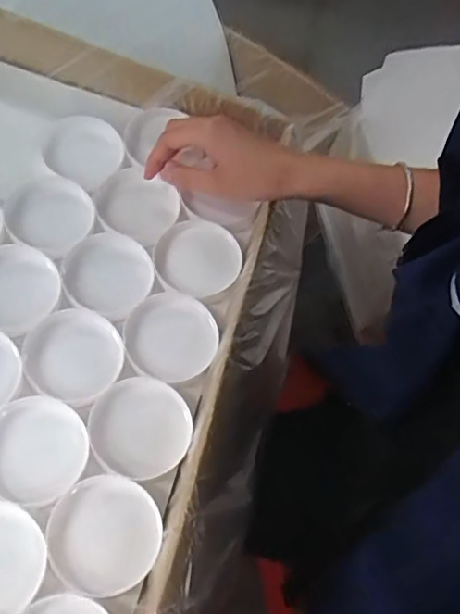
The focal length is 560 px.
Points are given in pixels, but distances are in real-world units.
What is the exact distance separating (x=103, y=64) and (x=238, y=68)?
81.2 centimetres

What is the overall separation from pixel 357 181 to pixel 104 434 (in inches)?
11.49

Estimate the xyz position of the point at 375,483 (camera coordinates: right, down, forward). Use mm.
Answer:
(131, 159, 508)

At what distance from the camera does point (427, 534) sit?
358 mm

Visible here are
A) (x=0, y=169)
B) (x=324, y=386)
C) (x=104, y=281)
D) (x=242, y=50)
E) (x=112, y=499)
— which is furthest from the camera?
(x=242, y=50)

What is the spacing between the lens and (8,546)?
371 mm

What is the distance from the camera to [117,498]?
39.7cm

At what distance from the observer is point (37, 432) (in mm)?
410

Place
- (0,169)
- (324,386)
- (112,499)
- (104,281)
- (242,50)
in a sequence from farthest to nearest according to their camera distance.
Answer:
(242,50) > (324,386) > (0,169) > (104,281) > (112,499)

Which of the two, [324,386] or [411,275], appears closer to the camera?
[411,275]

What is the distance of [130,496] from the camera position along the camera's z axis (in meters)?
0.399

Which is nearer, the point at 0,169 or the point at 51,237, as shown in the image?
the point at 51,237

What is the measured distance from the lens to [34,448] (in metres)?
0.405

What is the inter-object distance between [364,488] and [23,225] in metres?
0.384

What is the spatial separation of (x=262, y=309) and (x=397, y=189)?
15.1 centimetres

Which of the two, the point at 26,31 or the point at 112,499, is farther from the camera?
the point at 26,31

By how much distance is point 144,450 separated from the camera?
0.427m

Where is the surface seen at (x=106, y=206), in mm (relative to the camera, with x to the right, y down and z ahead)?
(-116, -94, 522)

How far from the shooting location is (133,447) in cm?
42.6

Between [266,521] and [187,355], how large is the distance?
0.689 feet

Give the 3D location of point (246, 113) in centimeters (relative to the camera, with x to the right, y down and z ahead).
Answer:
(1.6, -18.7, 54.7)

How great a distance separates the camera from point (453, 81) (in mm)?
839

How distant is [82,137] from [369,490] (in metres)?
0.425
